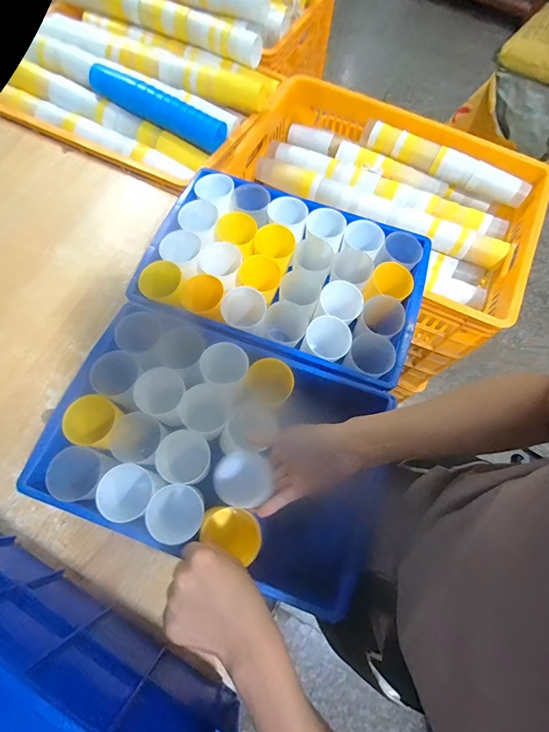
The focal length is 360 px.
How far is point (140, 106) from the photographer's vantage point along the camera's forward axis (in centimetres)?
77.4

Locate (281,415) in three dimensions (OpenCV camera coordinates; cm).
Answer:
(1.0, 6.5, 47.5)

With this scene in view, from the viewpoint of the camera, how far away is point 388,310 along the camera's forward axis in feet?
1.69

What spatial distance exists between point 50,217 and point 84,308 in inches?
9.29

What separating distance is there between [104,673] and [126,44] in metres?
1.21

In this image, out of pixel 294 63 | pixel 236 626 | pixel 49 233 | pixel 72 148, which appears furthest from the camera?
pixel 294 63

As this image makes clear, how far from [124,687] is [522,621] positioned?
0.35 m

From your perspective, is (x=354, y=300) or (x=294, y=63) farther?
(x=294, y=63)

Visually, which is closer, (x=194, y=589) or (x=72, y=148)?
(x=194, y=589)

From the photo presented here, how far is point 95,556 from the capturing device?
495 mm

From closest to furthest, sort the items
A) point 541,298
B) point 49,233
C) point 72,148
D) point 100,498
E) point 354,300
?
1. point 100,498
2. point 354,300
3. point 49,233
4. point 72,148
5. point 541,298

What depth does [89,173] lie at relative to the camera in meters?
0.75

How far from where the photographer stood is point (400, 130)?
843 millimetres

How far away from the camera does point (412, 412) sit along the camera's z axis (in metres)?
0.38

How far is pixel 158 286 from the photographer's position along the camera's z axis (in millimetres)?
512

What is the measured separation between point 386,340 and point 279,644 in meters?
0.37

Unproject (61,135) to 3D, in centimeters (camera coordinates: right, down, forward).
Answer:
(-45.3, -48.9, 75.9)

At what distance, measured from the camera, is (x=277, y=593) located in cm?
39.1

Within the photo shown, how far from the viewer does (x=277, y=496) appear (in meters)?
0.42

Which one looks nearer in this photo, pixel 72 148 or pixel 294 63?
pixel 72 148

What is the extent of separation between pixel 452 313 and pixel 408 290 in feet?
0.61

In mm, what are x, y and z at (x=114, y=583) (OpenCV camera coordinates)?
(-214, 292, 480)

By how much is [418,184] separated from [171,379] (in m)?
0.77
